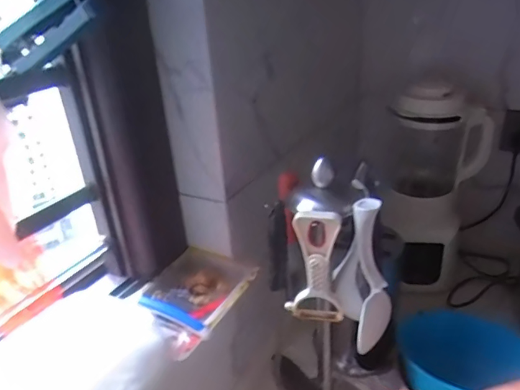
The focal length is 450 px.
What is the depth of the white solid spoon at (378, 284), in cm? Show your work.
Edge pixels: (370, 197), (374, 347)
Physical size across the view ≈ 17.1 cm
Size in pixels = √((374 - 370)² + (347 - 197)²) = 150 px
Depth = focal length × physical size / size in pixels = 450 × 17.1 / 150 = 51.3 cm
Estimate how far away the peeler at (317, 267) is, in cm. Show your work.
Edge pixels: (314, 211), (313, 320)
Physical size across the view ≈ 12.0 cm
Size in pixels = √((314 - 313)² + (320 - 211)²) = 109 px
Depth = focal length × physical size / size in pixels = 450 × 12.0 / 109 = 49.5 cm
